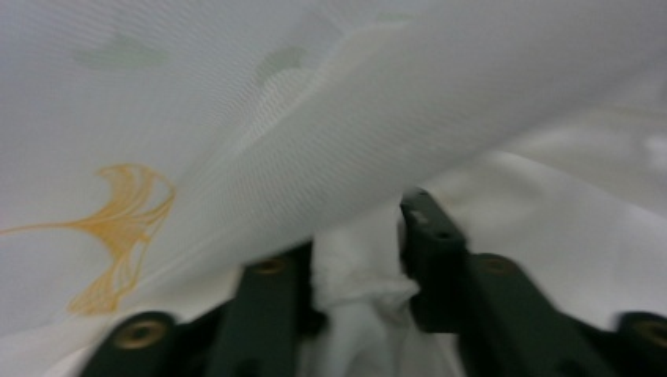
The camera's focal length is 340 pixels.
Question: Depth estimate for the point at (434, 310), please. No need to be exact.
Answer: It's 7cm away.

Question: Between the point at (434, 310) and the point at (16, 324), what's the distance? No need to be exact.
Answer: That's roughly 14cm.

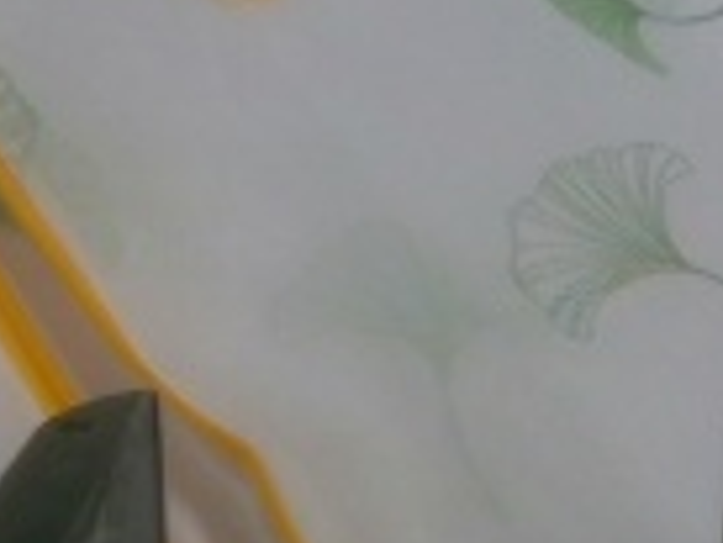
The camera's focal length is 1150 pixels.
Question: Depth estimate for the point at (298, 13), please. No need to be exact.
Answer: It's 25cm away.

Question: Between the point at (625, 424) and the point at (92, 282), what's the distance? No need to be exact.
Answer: That's roughly 9cm.

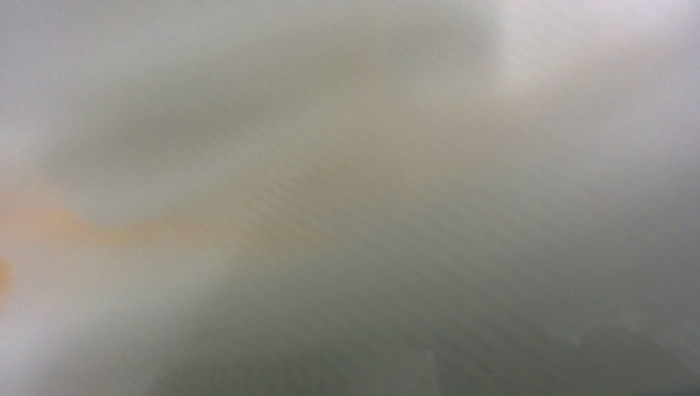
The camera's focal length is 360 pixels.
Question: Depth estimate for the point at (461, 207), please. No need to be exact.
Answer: It's 8cm away.

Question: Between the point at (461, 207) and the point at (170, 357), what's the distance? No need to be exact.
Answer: That's roughly 8cm.

